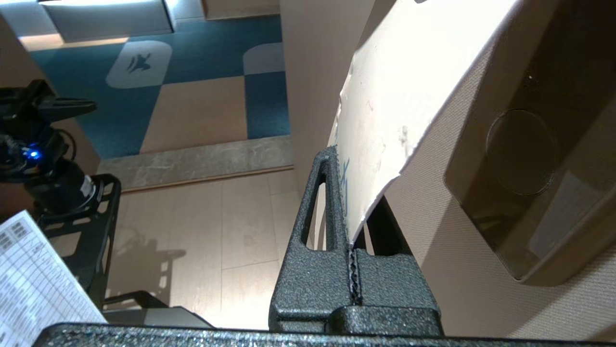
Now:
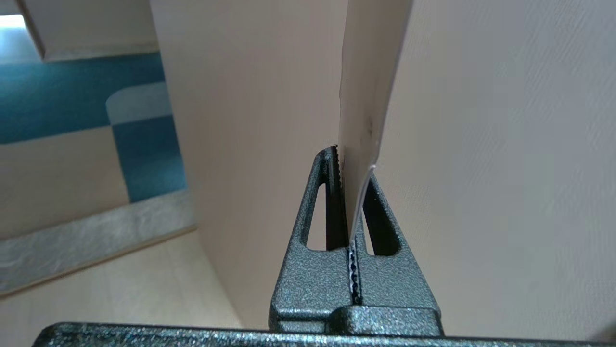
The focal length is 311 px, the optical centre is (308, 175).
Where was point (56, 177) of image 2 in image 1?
[201, 111]
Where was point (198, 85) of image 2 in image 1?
[297, 30]
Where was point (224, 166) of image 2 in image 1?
[308, 99]
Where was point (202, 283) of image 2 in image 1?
[290, 212]
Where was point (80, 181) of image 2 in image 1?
[216, 117]
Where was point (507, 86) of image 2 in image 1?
out of view
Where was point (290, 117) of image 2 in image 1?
[338, 44]
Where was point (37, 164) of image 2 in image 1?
[190, 100]
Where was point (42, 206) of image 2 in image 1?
[189, 131]
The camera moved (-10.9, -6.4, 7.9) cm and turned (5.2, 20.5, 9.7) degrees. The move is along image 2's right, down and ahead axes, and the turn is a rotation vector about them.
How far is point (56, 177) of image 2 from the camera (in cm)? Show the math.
In image 1: (201, 111)
Lens distortion: small
Without the rotation = (201, 111) rotated by (-5.2, -20.5, -9.7) degrees = (45, 163)
Disparity in y = 163 - 177 = -14 px
Pixels from centre = 163 - 175 = -12 px
Depth = (focal length * move down - pixels from centre * move ahead) / disparity = (311 * (-6.4) - (-12) * 7.9) / (-14) = (-1990.4 - (-94.8)) / (-14) = -1895.6 / (-14) = 135.4 cm
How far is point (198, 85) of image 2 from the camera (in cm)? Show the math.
In image 1: (297, 30)
Lens distortion: small
Without the rotation = (297, 30) rotated by (-5.2, -20.5, -9.7) degrees = (158, 65)
Disparity in x = 158 - 198 = -40 px
Pixels from centre = 158 - 308 = -150 px
Depth = (focal length * move right - pixels from centre * move ahead) / disparity = (311 * (-10.9) - (-150) * 7.9) / (-40) = (-3389.9 - (-1185)) / (-40) = -2204.9 / (-40) = 55.1 cm
